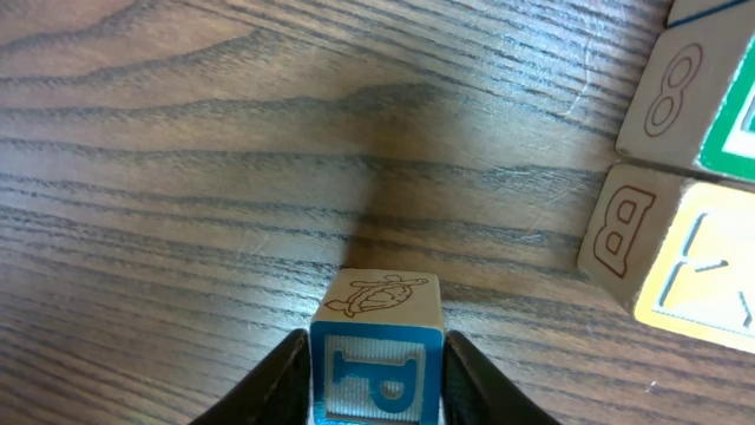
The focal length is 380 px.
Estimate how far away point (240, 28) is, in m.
0.102
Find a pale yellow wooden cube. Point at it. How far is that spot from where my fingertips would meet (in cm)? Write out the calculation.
Where the fingertips would meet: at (373, 351), depth ≈ 9.5 cm
Pale yellow wooden cube: at (667, 249), depth ≈ 7.3 cm
Forward = object depth - fingertip depth = 7.3 - 9.5 = -2.2 cm
Right of the fingertips ≈ 5.6 cm
Down from the fingertips ≈ -2.7 cm
Distance = √(forward² + right² + down²) = √((-2.2)² + 5.6² + (-2.7)²) = 6.6 cm
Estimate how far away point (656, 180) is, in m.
0.078
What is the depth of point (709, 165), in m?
0.068
